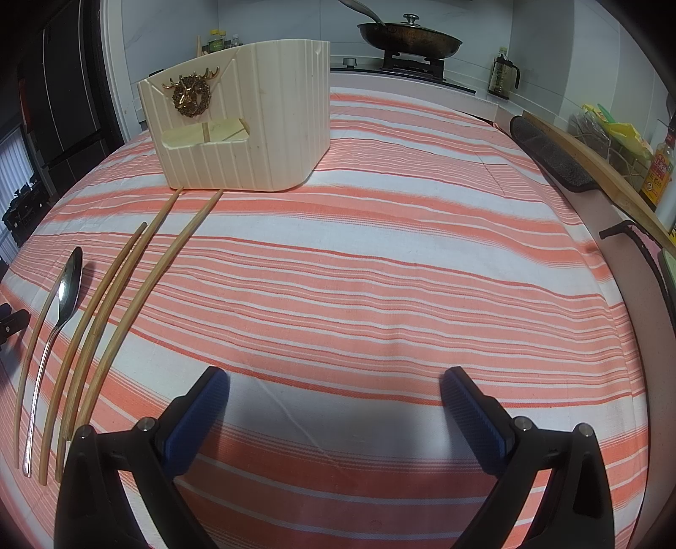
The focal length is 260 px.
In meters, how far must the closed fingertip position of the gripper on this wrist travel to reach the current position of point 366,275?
0.052

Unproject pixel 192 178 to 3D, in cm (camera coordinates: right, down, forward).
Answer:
(-13.1, -10.5, 19.7)

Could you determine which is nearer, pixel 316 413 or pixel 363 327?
pixel 316 413

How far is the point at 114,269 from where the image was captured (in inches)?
5.84

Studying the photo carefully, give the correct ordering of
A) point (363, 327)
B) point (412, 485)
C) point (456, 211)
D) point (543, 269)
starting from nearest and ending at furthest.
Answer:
1. point (412, 485)
2. point (363, 327)
3. point (543, 269)
4. point (456, 211)

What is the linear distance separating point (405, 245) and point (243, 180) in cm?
13.9

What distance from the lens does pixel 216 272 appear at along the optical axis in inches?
5.75

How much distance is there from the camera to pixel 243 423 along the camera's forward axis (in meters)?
0.097

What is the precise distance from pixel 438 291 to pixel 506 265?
0.063 meters

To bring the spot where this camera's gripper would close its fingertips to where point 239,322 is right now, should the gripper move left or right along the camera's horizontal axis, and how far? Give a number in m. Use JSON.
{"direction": "left", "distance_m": 0.050}

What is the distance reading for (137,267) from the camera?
0.150 m

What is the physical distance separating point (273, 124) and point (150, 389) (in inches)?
7.14

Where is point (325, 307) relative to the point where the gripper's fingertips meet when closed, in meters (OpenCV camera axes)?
(-0.005, -0.029, 0.004)

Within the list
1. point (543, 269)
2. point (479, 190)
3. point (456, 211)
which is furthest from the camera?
point (479, 190)

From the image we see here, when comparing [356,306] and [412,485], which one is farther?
[356,306]

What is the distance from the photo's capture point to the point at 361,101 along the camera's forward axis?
39.7 cm

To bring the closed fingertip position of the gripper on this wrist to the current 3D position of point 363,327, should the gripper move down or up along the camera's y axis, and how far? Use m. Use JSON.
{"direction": "up", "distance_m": 0.019}

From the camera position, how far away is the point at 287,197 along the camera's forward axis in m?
0.191

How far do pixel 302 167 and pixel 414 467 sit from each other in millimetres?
215

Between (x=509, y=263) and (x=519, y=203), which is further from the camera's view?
(x=519, y=203)

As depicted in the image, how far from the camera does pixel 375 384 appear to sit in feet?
0.355

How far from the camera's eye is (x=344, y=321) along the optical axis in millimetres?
128

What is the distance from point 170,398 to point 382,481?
103 millimetres

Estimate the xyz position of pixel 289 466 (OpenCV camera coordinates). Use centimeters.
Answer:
(-1.8, 7.1, 8.7)

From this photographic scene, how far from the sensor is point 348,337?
4.83 inches

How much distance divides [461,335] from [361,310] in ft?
0.178

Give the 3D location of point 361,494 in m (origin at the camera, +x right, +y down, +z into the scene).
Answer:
(0.011, 0.081, 0.080)
